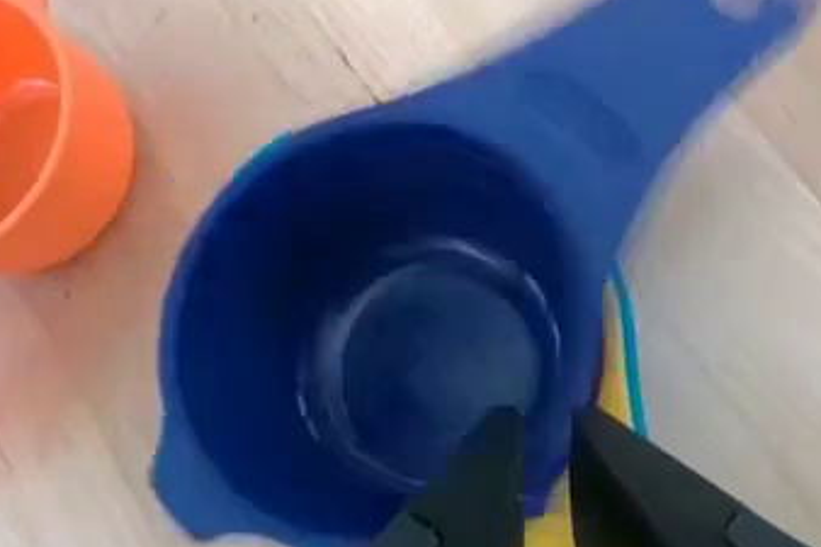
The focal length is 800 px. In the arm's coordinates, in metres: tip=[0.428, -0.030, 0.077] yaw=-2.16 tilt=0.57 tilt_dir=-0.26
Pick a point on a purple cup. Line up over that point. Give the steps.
Purple cup: at (377, 348)
Going straight down, the gripper lands at: (602, 446)
Gap right in the picture ~ -0.045 m
Gap up in the picture ~ 0.020 m
Picture right, in the arm's axes = (cos(yaw), sin(yaw)) = (cos(-2.16), sin(-2.16)) = (-0.556, -0.831)
Picture up, in the arm's axes = (-sin(yaw), cos(yaw)) = (0.831, -0.556)
Move = gap right * picture right + gap up * picture up = -0.045 * (-0.556, -0.831) + 0.020 * (0.831, -0.556) = (0.042, 0.026) m
New position = tip + move = (0.428, -0.030) + (0.042, 0.026) = (0.470, -0.004) m
Length of the move = sqrt(0.042**2 + 0.026**2) = 0.049 m
Lined up before the move (within 0.02 m)? 0.049 >= 0.02, so no
